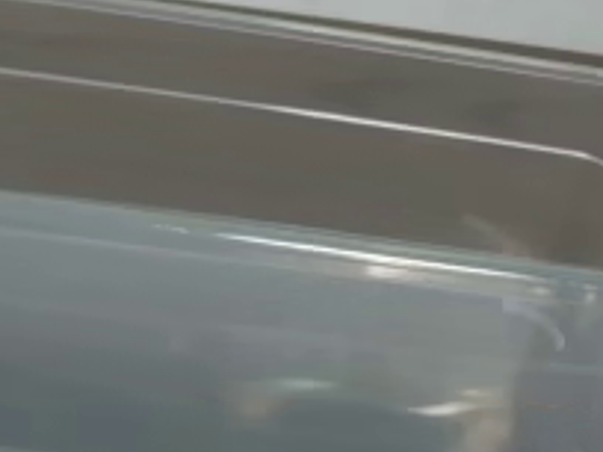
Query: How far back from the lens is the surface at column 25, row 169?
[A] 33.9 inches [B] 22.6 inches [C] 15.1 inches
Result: C
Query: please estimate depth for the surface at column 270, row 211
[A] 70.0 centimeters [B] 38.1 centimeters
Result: B
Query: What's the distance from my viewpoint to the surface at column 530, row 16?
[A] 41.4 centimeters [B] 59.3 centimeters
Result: B
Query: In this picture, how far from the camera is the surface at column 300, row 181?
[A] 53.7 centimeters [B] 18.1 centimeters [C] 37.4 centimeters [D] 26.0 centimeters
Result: C
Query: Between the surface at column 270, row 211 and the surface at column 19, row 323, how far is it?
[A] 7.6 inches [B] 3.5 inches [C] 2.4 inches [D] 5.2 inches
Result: D
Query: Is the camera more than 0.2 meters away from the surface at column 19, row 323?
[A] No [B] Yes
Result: B
